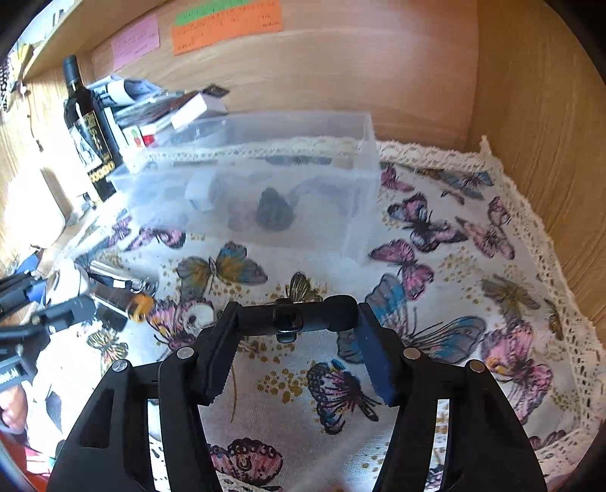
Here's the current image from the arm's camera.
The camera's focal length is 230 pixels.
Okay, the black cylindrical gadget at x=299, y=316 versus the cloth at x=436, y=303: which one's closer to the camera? black cylindrical gadget
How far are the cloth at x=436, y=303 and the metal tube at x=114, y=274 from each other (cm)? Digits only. 28.1
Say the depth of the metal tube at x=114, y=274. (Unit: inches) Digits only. 7.0
